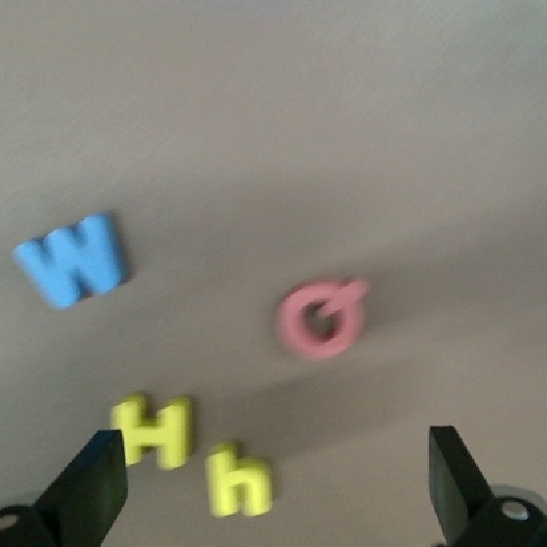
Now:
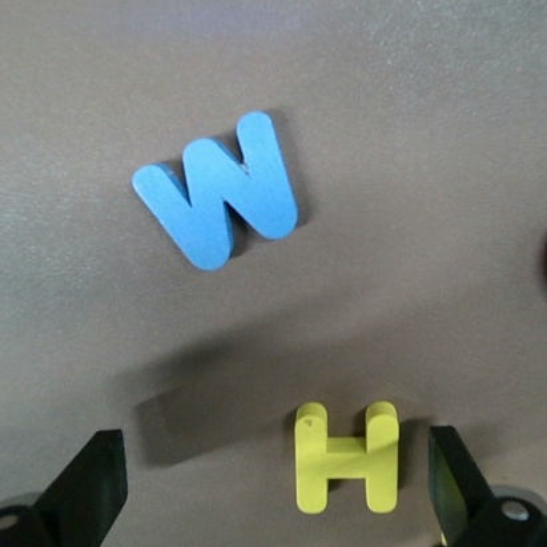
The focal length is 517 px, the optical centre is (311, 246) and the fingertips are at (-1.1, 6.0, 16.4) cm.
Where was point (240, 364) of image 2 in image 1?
[79, 367]
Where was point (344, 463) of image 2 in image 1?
[148, 435]
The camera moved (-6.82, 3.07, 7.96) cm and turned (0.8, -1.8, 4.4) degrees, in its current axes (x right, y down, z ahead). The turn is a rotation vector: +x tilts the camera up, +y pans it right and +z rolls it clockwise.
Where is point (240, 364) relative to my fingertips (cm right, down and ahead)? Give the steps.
Match in image 1: (79, 367)
Lens distortion: small
With the camera's turn undone = (79, 367) rotated by (-0.8, 1.8, -4.4) degrees = (108, 390)
Parallax in x = 108 - 240 = -132 px
Pixels from centre = 108 - 311 = -203 px
Depth = (focal length * move right - pixels from centre * move ahead) / parallax = (517 * (-6.82) - (-203) * 7.96) / (-132) = (-3525.94 - (-1615.88)) / (-132) = -1910.06 / (-132) = 14.5 cm
Right of the camera = (x - centre x) * depth / focal length = (240 - 311) * 14.5 / 517 = -2.0 cm
Down from the camera = (y - centre y) * depth / focal length = (364 - 246) * 14.5 / 517 = 3.3 cm
From the fingertips = (right, down, depth) - fingertips = (-2.0, 3.3, 14.5) - (-1.1, 6.0, 16.4) = (-0.9, -2.7, -1.9) cm
Would closing now pinch that exact spot? no
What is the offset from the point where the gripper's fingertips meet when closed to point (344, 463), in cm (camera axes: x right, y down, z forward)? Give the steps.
Match in image 1: (148, 435)
Lens distortion: small
With the camera's turn undone = (148, 435) rotated by (-0.8, 1.8, -4.4) degrees = (180, 453)
Parallax in x = 180 - 344 = -164 px
Pixels from centre = 180 - 311 = -131 px
Depth = (focal length * move right - pixels from centre * move ahead) / parallax = (517 * (-6.82) - (-131) * 7.96) / (-164) = (-3525.94 - (-1042.76)) / (-164) = -2483.18 / (-164) = 15.1 cm
Right of the camera = (x - centre x) * depth / focal length = (344 - 311) * 15.1 / 517 = 1.0 cm
Down from the camera = (y - centre y) * depth / focal length = (463 - 246) * 15.1 / 517 = 6.3 cm
From the fingertips = (right, down, depth) - fingertips = (1.0, 6.3, 15.1) - (-1.1, 6.0, 16.4) = (2.1, 0.3, -1.3) cm
Would closing now pinch that exact spot? maybe
